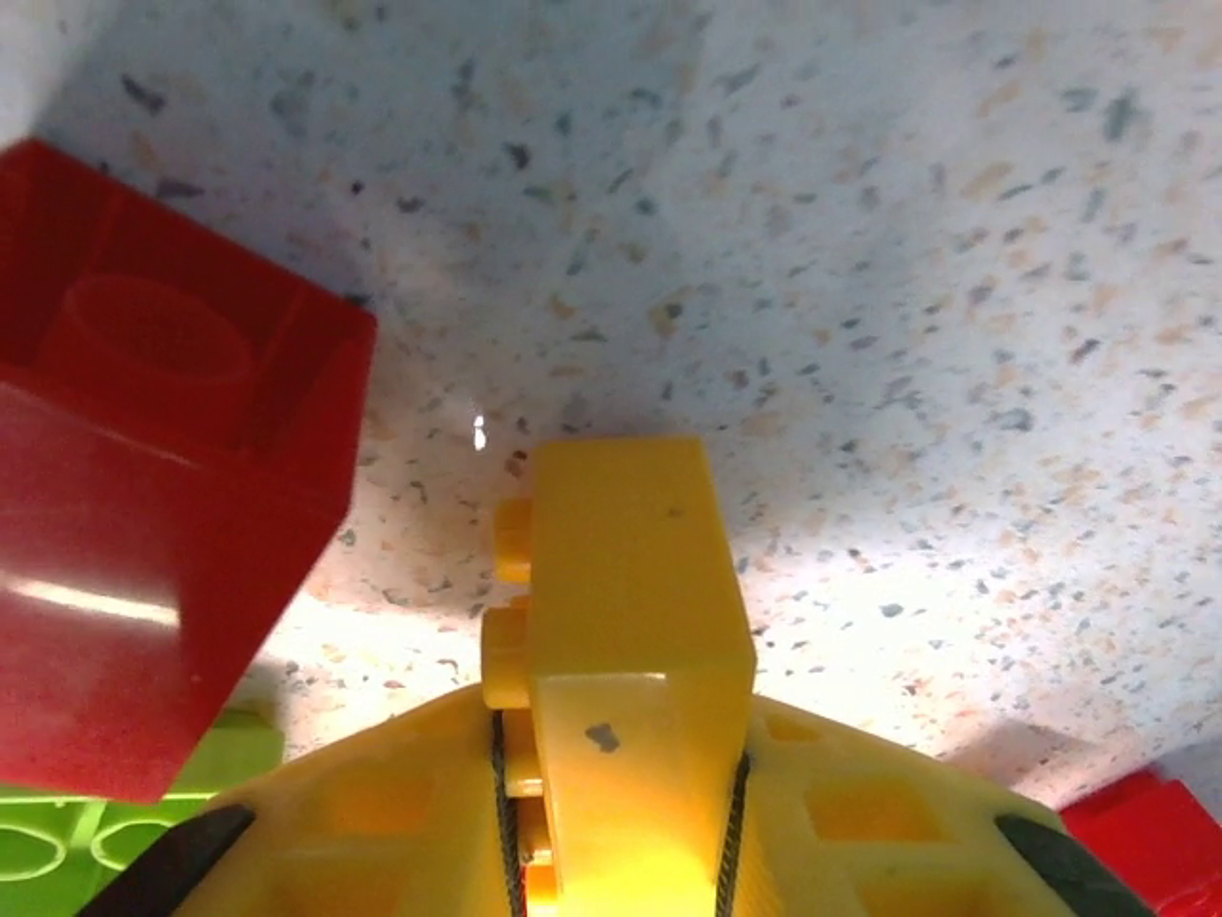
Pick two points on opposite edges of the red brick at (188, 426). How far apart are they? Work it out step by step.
Real size ≈ 4.6 cm
Opposite edges: (188, 220), (188, 757)
Size in pixels = 757 - 220 = 537 px
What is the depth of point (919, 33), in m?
0.07
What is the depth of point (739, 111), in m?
0.07
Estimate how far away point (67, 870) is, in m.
0.10
